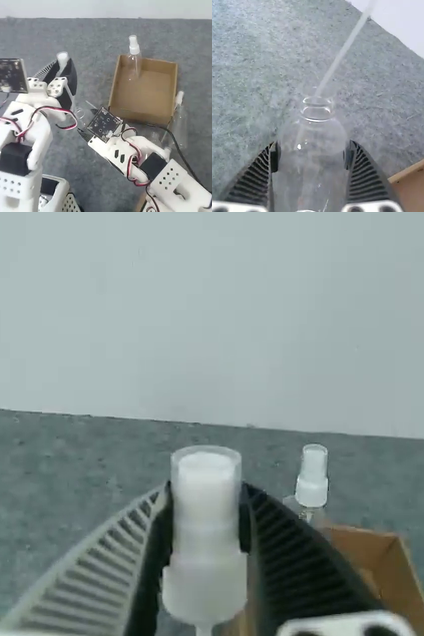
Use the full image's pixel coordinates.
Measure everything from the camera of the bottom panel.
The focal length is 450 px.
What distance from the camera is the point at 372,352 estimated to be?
1.720ft

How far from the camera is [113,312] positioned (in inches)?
17.76

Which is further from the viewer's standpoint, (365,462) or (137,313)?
(365,462)

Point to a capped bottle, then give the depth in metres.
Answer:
(313, 479), 0.312 metres

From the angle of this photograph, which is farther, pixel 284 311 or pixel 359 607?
pixel 284 311

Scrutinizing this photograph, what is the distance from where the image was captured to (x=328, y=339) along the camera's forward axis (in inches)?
19.86

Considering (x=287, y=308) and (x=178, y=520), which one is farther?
(x=287, y=308)

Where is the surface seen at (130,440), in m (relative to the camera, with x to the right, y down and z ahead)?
(-0.089, 0.018, 0.504)

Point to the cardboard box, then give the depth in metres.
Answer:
(385, 564), 0.406 metres

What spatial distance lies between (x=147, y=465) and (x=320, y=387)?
0.752ft

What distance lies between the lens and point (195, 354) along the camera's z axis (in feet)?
1.623

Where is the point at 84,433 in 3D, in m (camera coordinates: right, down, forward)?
(-0.138, 0.011, 0.498)

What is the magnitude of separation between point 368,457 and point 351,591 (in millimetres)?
517

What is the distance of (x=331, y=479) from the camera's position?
1.716 feet

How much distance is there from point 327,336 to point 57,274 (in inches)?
11.17

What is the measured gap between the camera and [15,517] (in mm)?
396

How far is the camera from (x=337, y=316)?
0.489 meters

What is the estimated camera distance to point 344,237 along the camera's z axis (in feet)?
1.429
